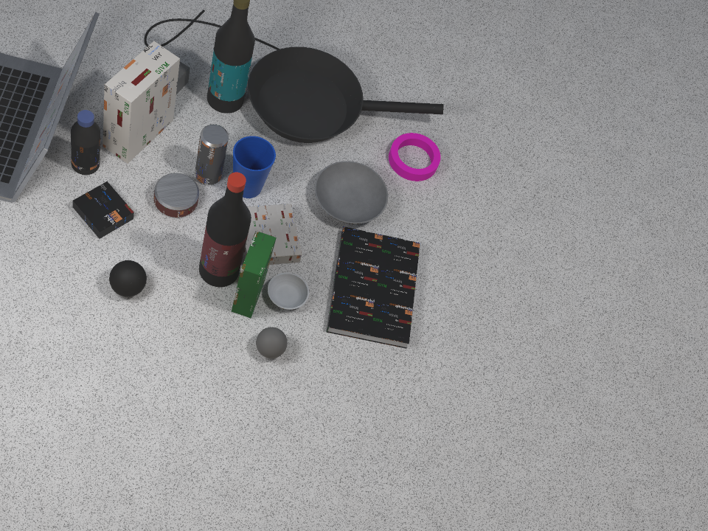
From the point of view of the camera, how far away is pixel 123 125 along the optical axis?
2200 mm

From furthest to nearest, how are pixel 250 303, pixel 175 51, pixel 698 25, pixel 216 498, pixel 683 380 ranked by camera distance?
pixel 698 25 > pixel 175 51 > pixel 683 380 > pixel 250 303 > pixel 216 498

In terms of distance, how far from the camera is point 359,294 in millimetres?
2222

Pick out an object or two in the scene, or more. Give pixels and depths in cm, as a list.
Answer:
- ball [271,342]: 209.7 cm
- book [374,287]: 223.5 cm

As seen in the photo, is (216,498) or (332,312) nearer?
(216,498)

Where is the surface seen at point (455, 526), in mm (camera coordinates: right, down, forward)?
(177, 454, 2048)

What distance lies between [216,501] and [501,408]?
0.557 m

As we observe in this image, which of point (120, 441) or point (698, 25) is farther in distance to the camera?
point (698, 25)

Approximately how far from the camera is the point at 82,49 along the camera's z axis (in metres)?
2.157

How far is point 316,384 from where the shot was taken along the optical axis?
2.133 m

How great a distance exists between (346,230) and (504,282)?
13.05 inches

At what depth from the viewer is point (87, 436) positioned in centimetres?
199.9

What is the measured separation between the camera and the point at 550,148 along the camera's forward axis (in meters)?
2.523

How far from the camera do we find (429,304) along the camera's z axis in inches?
89.22

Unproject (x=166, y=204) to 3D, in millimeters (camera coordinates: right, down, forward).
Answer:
(-354, -115, 2222)

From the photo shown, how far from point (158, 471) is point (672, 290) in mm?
1101

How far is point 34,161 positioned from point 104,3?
1.783ft

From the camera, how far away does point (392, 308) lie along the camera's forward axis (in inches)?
87.42
